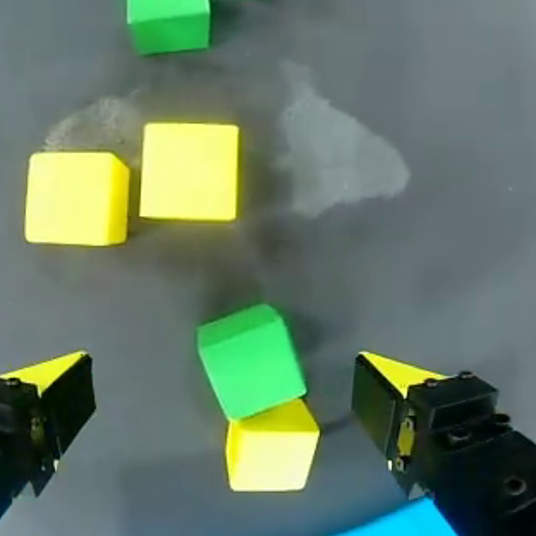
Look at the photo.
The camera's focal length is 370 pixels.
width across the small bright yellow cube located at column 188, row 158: 0.03m.
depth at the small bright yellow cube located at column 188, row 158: 0.11m.
